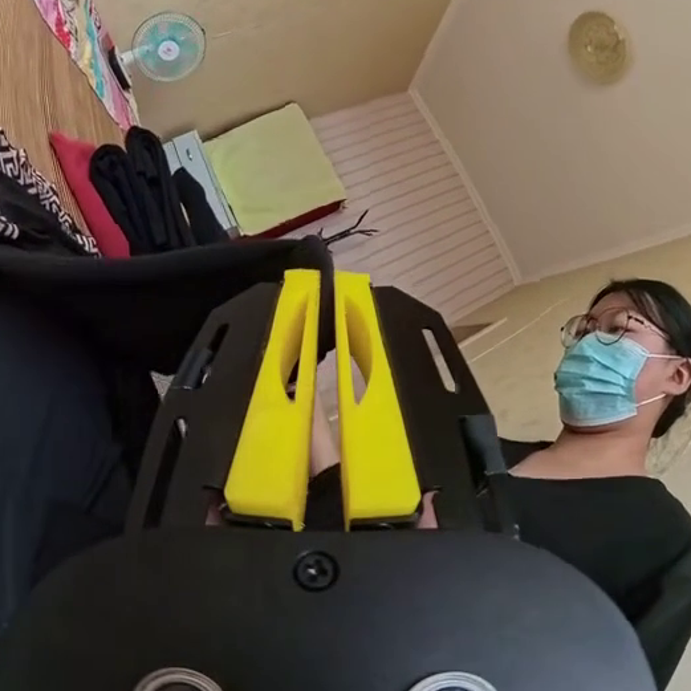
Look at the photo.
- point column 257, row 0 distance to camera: 1.776 meters
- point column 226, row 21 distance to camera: 1.852 meters
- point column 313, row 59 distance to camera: 2.649 meters
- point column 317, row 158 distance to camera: 3.208 meters
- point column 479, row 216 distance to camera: 3.939 meters
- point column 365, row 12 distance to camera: 2.271 meters
